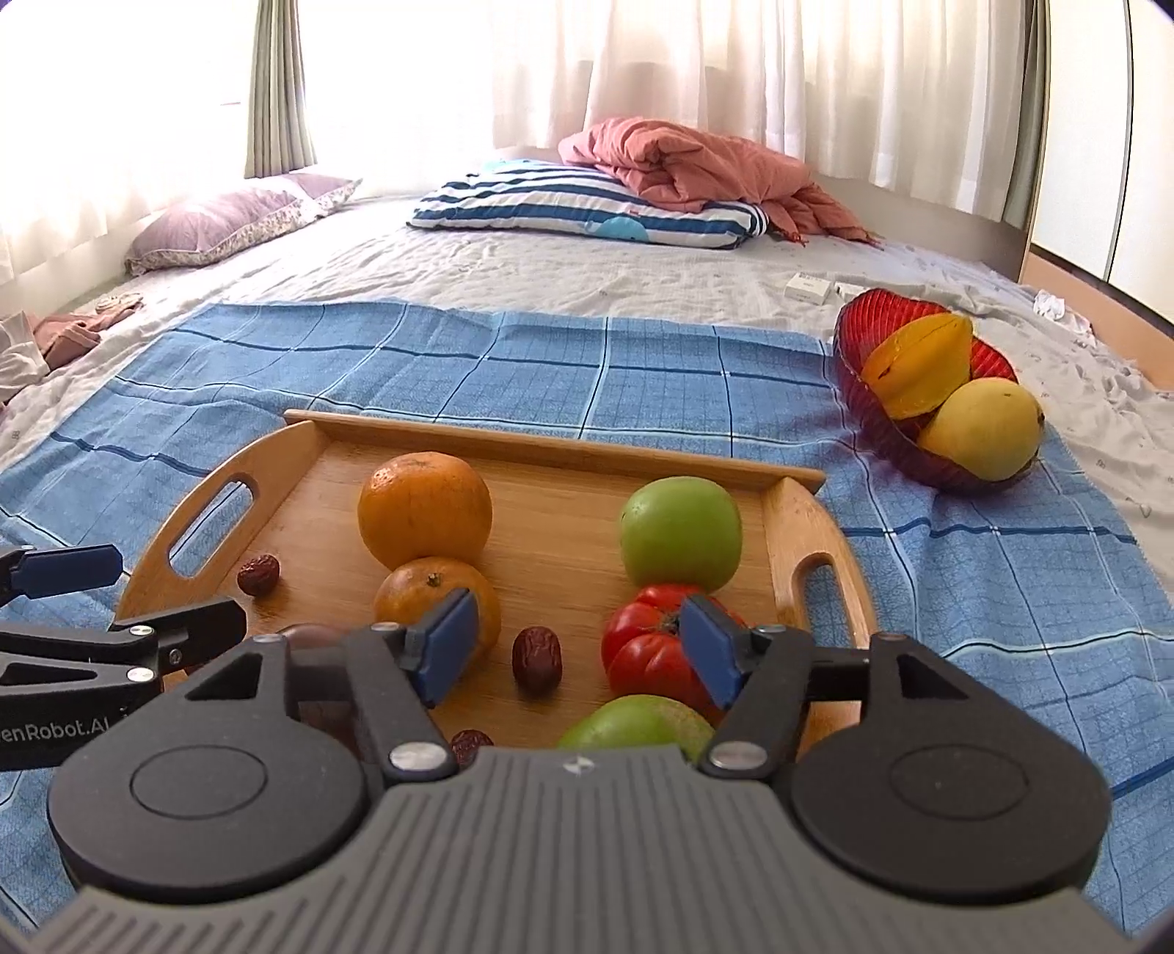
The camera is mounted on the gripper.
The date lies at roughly 0.219 metres from the camera.
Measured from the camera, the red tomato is 0.199 metres away.
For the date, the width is 0.022 metres.
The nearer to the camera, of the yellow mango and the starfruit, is the yellow mango.
